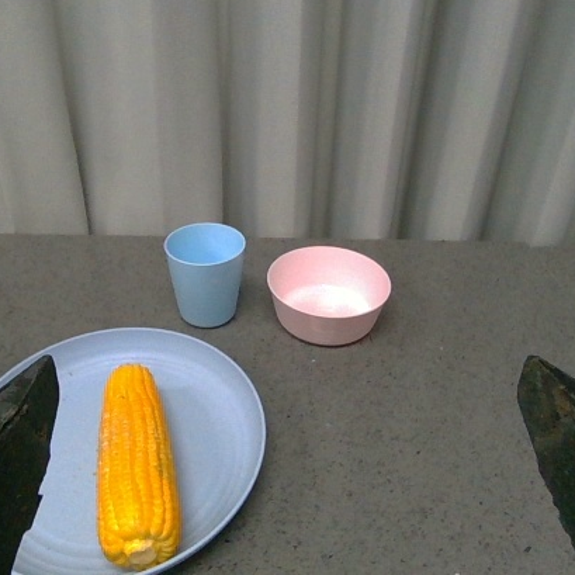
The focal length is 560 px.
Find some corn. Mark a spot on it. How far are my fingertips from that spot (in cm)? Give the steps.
Where the fingertips would meet: at (275, 370), depth ~ 10.0 cm
Corn: at (139, 464), depth ~ 35.8 cm
Ahead = object depth - fingertip depth = 35.8 - 10.0 = 25.8 cm
Right of the fingertips ~ -6.7 cm
Down from the fingertips ~ 11.9 cm
Distance = sqrt(ahead**2 + right**2 + down**2) = sqrt(25.8**2 + (-6.7)**2 + 11.9**2) = 29.2 cm
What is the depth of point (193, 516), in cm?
37.2
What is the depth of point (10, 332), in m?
0.555
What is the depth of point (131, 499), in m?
0.336
